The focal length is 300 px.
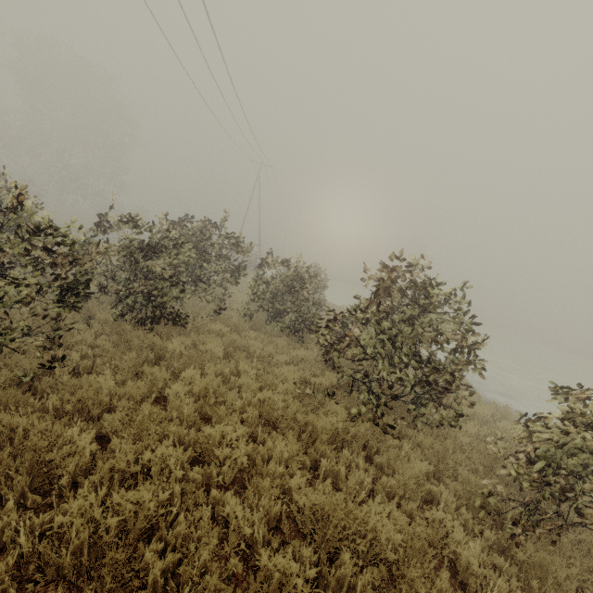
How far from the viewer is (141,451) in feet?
13.1

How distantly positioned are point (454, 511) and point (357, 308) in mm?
3721

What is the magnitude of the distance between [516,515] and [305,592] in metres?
4.29

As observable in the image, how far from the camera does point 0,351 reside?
174 inches

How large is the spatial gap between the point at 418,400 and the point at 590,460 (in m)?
3.32

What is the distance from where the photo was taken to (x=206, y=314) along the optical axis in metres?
10.3

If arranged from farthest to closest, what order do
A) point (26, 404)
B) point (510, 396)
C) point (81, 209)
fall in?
point (81, 209), point (510, 396), point (26, 404)

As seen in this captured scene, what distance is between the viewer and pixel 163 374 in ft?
18.3

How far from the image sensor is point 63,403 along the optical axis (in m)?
4.20

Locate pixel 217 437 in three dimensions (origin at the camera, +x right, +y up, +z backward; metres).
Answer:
(-1.15, -2.05, -4.29)

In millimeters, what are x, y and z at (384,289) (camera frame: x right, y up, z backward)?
(1678, 133, -5684)

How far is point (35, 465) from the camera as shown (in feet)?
10.9

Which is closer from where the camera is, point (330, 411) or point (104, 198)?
point (330, 411)

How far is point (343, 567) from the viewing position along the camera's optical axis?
3.11m

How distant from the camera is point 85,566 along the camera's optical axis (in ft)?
8.45

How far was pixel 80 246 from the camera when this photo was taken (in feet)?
22.9

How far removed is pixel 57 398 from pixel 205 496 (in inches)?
102

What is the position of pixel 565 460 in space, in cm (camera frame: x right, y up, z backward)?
(357, -218, -394)

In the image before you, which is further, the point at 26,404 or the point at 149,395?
the point at 149,395

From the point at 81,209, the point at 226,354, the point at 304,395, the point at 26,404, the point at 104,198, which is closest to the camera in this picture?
the point at 26,404

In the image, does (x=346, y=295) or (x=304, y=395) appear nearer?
(x=304, y=395)
